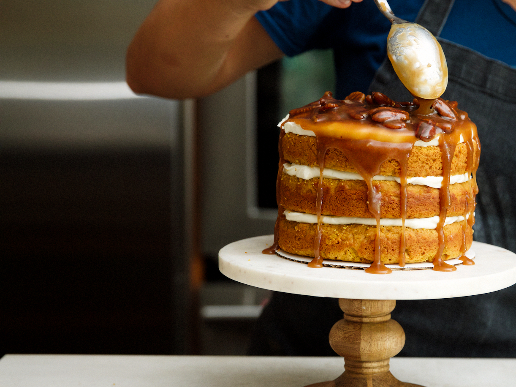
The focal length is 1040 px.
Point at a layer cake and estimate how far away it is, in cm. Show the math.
Position in the image: (377, 182)
Opposite edges: (277, 182), (475, 182)
Size in pixels = 475 − 277 = 198 px
Real size ≈ 17.8 cm
Distance = focal length × real size ÷ size in pixels = 1040 × 17.8 ÷ 198 = 93.5 cm
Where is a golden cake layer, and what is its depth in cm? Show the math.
Position in the image: (365, 241)
Opposite edges: (278, 240), (470, 244)
Size in pixels = √((470 − 278)² + (244 − 240)²) = 192 px
Real size ≈ 17.2 cm
Distance = focal length × real size ÷ size in pixels = 1040 × 17.2 ÷ 192 = 93.2 cm
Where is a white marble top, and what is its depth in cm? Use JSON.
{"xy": [367, 284], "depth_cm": 85.1}
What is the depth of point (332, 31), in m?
1.217
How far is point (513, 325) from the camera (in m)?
1.211
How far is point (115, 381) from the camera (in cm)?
103.5
